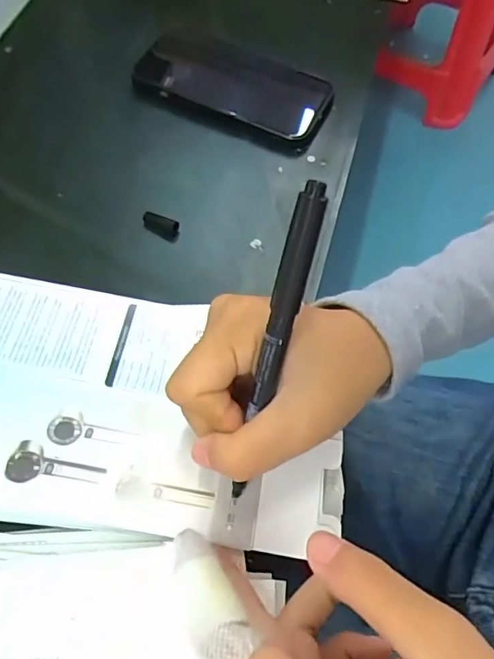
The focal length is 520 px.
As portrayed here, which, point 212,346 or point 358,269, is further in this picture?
point 358,269

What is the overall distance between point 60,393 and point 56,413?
0.010 meters

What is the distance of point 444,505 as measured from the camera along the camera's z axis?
417mm

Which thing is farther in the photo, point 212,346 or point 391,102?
point 391,102

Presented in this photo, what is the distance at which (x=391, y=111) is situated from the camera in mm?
1496

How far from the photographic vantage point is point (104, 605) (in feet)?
0.688

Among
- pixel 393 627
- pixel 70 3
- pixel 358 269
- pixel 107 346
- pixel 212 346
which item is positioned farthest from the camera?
pixel 358 269

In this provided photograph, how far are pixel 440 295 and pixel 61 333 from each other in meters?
0.192

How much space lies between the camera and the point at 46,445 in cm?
23.9

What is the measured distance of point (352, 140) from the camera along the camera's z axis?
1.316ft

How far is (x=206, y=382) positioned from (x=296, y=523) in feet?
0.286

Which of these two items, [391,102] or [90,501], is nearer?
[90,501]

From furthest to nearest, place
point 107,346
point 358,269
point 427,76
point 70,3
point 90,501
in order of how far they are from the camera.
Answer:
point 358,269
point 427,76
point 70,3
point 107,346
point 90,501

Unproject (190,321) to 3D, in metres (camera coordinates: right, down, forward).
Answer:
(-0.031, -0.004, 0.284)

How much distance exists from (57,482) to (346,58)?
50.0 centimetres

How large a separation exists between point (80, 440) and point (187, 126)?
0.875 feet

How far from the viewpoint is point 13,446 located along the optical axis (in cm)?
23.7

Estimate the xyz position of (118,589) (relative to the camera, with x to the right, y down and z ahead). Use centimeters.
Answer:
(-5.3, 10.7, 21.3)

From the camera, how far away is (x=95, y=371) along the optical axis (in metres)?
0.260

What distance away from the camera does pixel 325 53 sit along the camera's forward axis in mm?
535

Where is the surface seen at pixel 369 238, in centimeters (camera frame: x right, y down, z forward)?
(47.1, -35.1, 201.2)

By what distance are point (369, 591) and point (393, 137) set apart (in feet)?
5.465

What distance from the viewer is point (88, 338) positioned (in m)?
0.270
